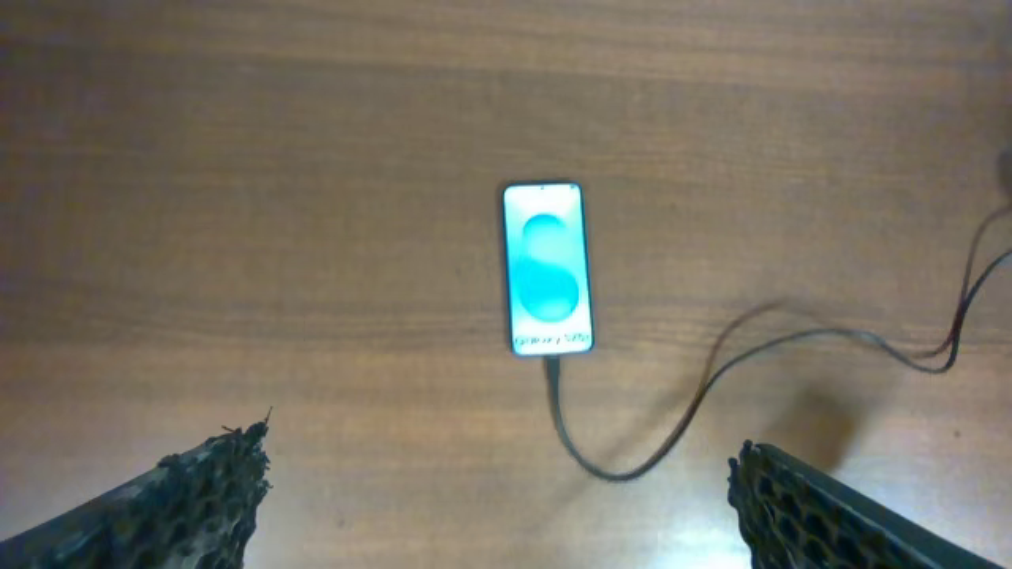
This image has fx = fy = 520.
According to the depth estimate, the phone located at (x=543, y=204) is 48.6cm from the camera.
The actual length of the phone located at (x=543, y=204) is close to 16.2cm.
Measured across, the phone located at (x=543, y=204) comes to 7.4cm.
